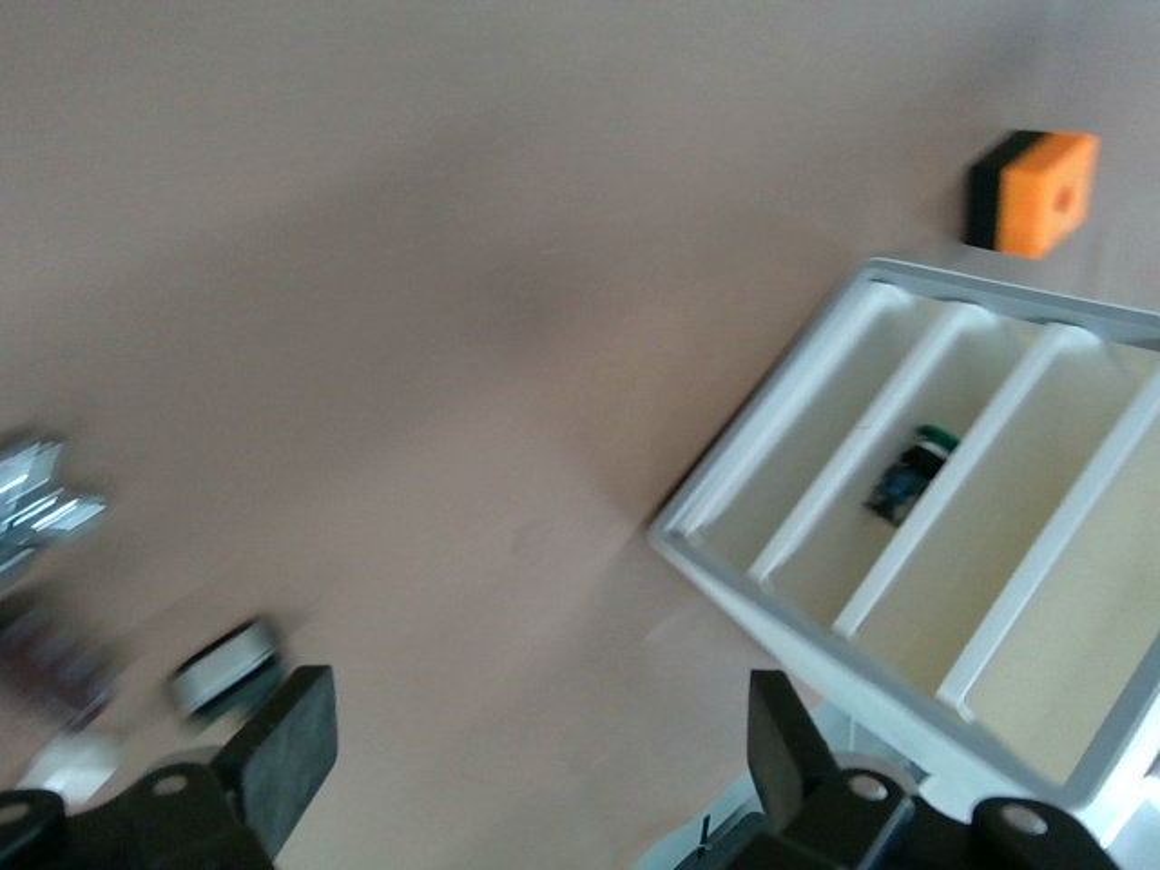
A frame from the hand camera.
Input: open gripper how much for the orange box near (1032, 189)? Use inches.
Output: approximately 4.4 inches
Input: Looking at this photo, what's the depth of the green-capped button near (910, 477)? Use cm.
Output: approximately 52.7 centimetres
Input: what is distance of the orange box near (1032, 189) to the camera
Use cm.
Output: approximately 56.5 centimetres
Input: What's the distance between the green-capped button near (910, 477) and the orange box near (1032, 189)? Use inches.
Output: approximately 10.3 inches
